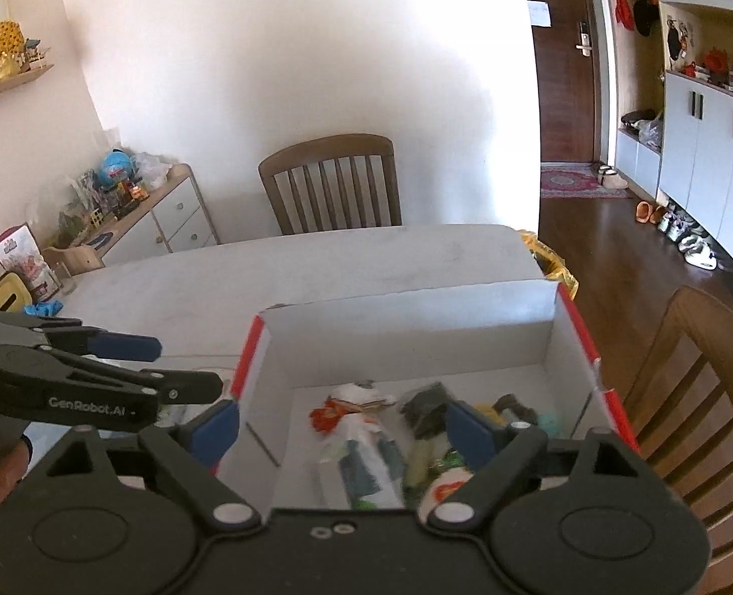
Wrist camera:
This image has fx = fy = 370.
camera to the orange toy at (326,418) distance pls
A rough figure will do. Say it as you would aloud.
Thirty-four centimetres
Need depth of the spot at pixel (630,161) from the camera. A rough figure will do. Say it as you would aloud.
Two hundred ten centimetres
Compared with the spot at pixel (542,124), is the spot at pixel (243,66) farther from the camera? Reply YES or NO.
NO
Please tell me the depth of the spot at pixel (398,187) as seen from the camera. A rough figure will do. Say it as you would aloud.
One hundred thirty centimetres
